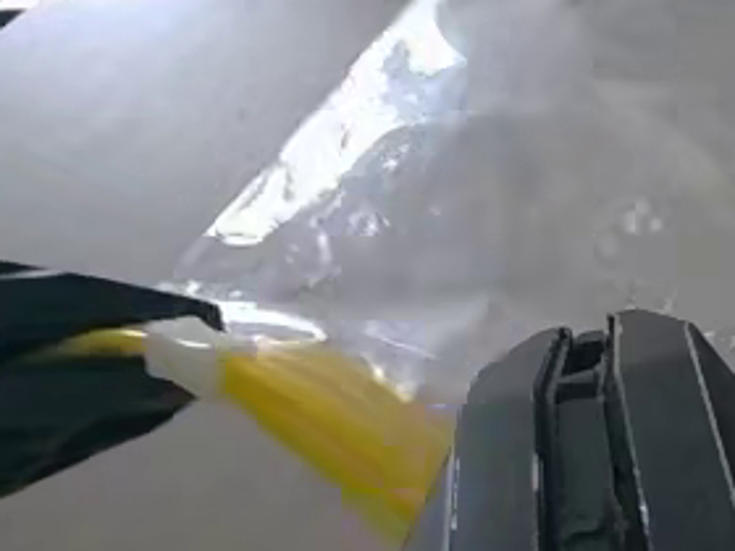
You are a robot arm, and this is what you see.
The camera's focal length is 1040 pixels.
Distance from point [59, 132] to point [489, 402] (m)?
0.45
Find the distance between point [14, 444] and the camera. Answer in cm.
16
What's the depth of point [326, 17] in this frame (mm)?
496
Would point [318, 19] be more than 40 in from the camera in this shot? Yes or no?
no
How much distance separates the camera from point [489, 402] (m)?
0.08
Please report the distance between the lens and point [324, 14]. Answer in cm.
50
